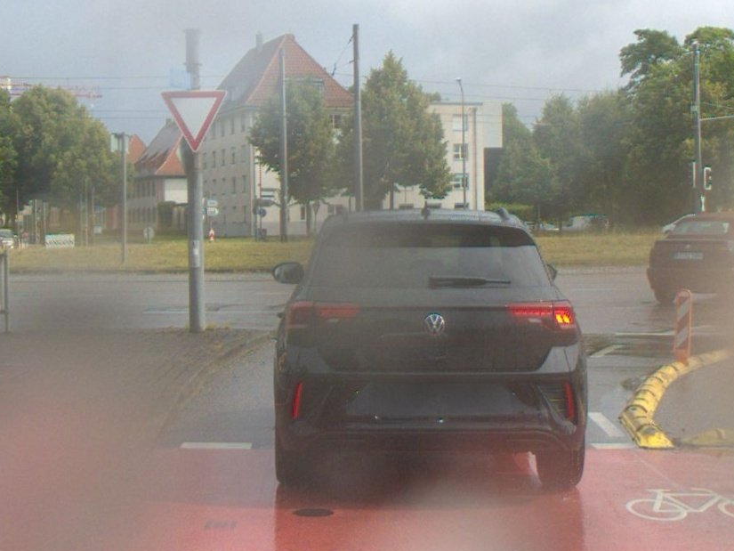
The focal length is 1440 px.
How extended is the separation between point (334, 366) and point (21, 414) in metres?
3.99

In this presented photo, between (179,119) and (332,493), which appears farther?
(179,119)

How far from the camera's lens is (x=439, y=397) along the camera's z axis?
24.6 ft

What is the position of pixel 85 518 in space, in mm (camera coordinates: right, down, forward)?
(-1429, 1174, 7338)

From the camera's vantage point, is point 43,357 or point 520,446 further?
point 43,357

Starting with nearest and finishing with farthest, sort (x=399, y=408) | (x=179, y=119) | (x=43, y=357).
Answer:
1. (x=399, y=408)
2. (x=43, y=357)
3. (x=179, y=119)

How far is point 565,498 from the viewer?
7.60 meters

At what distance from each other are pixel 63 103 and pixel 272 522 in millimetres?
11222

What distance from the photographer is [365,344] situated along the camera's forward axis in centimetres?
759

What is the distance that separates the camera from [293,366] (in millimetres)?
7606

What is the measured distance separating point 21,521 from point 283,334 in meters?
1.60

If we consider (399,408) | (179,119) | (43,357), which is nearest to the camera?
(399,408)

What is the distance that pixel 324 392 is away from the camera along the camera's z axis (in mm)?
7606

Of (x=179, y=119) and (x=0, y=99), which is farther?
(x=179, y=119)

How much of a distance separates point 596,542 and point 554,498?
1.01 feet

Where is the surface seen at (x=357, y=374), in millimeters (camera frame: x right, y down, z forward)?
(-52, 499, 7648)

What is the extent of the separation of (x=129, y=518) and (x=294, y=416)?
99cm

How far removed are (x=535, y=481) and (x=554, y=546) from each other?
1.09ft

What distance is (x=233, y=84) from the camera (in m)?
17.9

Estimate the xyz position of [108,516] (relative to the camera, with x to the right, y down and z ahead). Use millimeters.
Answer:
(-1321, 1171, 7348)

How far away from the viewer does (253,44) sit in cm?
1793

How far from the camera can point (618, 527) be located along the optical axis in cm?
748

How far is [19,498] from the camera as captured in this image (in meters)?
7.94
